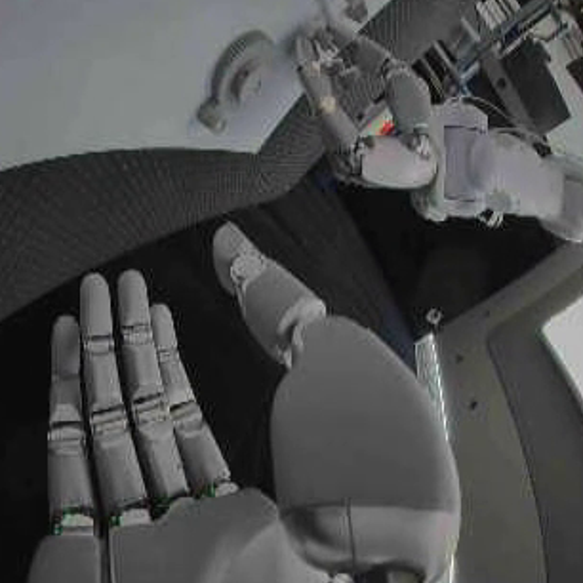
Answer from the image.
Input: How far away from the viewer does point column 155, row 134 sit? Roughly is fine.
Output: 17 centimetres
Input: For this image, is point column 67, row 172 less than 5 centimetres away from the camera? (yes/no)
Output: No
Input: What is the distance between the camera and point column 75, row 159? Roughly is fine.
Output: 12 centimetres
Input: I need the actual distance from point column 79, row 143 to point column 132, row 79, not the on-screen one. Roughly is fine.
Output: 4 centimetres
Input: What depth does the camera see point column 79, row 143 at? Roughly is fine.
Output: 11 centimetres
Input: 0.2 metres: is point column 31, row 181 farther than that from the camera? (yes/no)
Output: No
